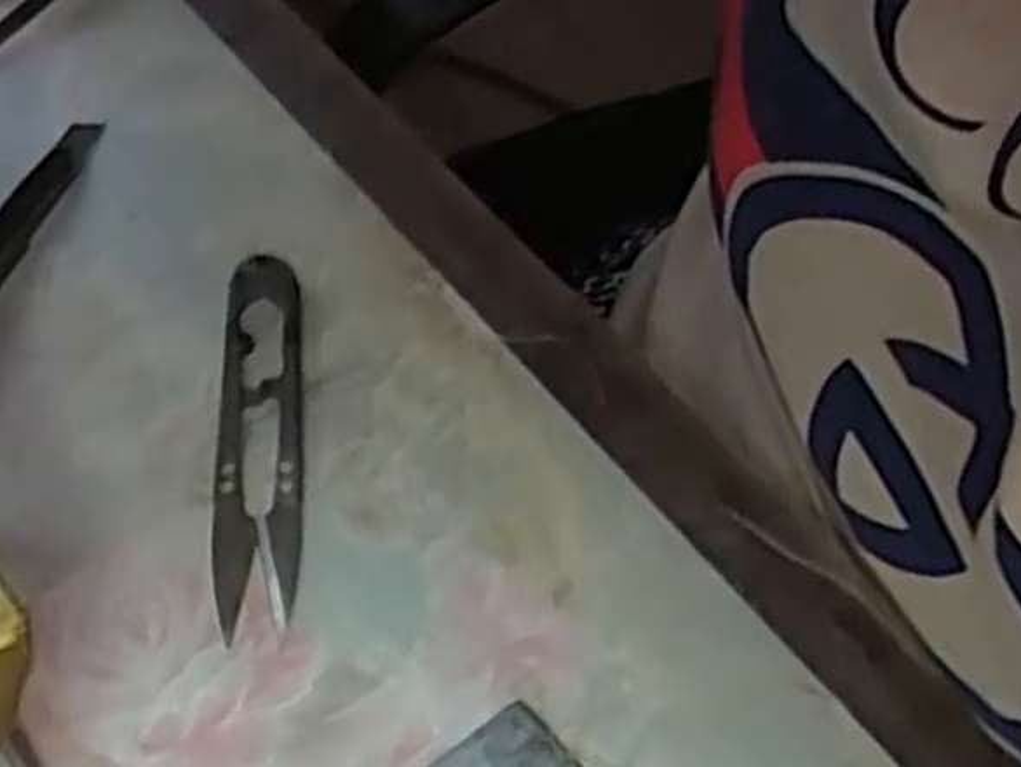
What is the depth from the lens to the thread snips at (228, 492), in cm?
33.4
